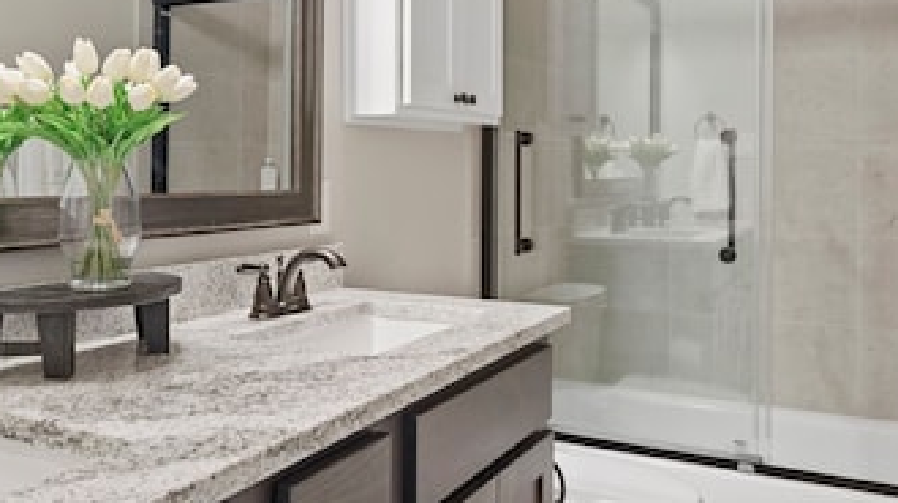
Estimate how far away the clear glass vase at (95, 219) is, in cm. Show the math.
Edges: (100, 165), (100, 292)
True size ≈ 18.3 cm
Size in the image = 292 - 165 = 127 px
Focal length ≈ 870 px
Depth = focal length × true size / size in the image = 870 × 18.3 / 127 = 125.4 cm
